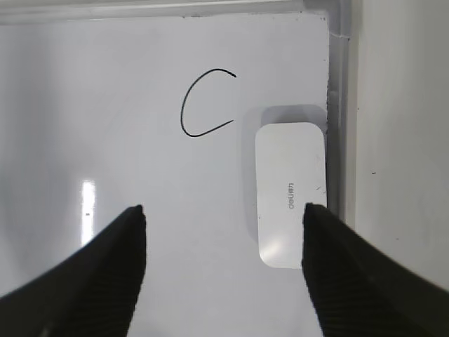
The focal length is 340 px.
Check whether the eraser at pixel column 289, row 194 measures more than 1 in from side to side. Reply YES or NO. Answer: YES.
